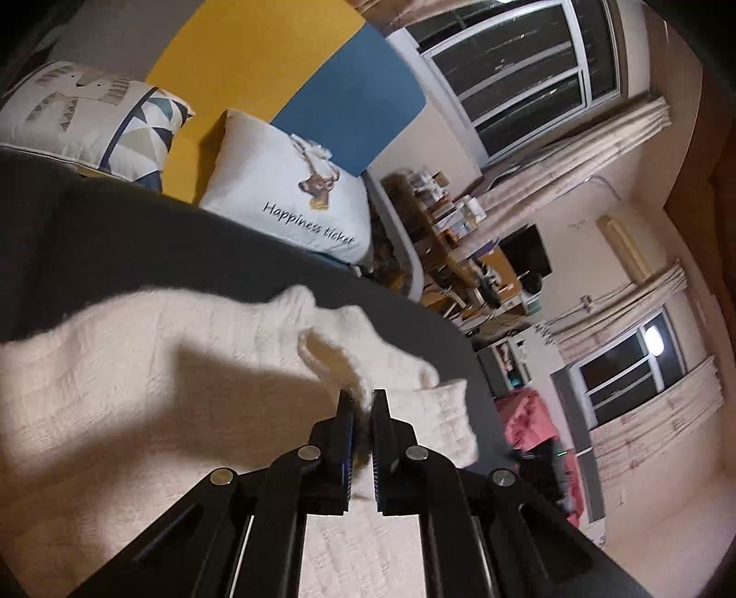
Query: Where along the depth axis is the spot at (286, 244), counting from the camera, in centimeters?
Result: I'd estimate 31.4 centimeters.
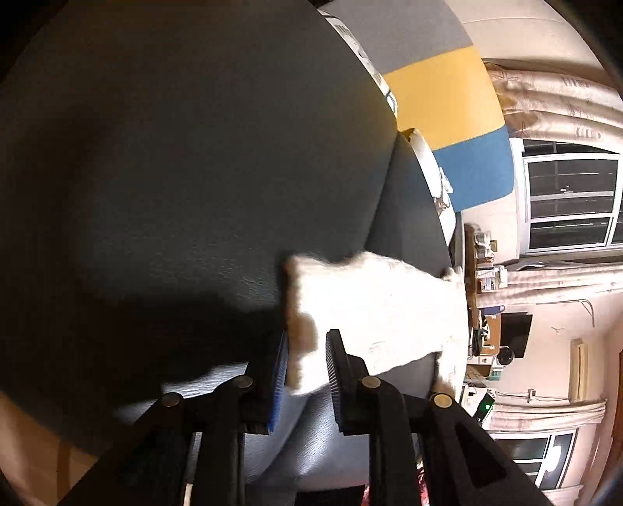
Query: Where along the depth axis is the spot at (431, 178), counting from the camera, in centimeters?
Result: I'd estimate 71.7 centimeters.
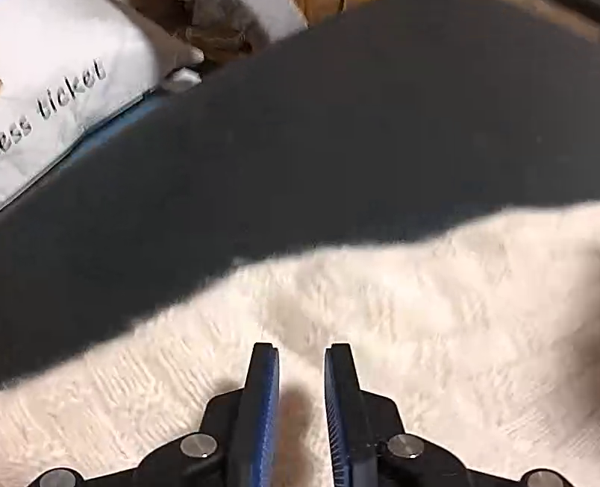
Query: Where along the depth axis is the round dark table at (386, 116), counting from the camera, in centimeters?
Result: I'd estimate 26.0 centimeters.
